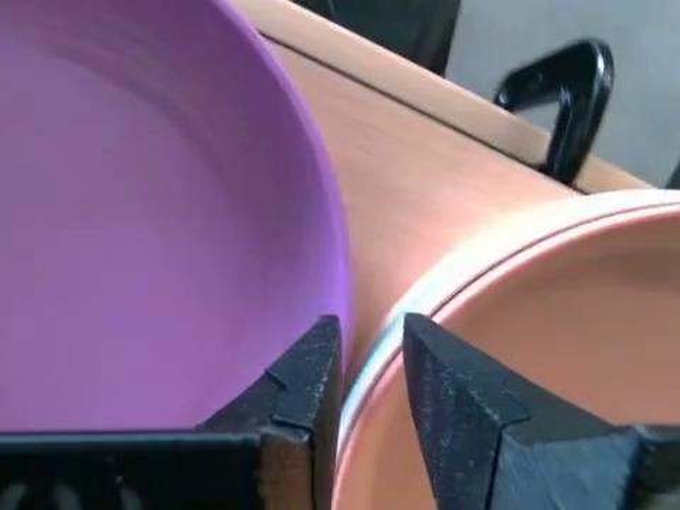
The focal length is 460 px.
[request] camera to point (556, 106) distance pls
Use metres. Round it.
[reply] about 0.29 m
[request] How far off is point (292, 265) from point (64, 104)? Use metres. Round it.
[reply] about 0.09 m
[request] Depth-wise, point (434, 352) or point (568, 315): which comes first?
[reply] point (434, 352)
[request] Quick one: depth of point (20, 289)? Use metres. Round it.
[reply] about 0.14 m
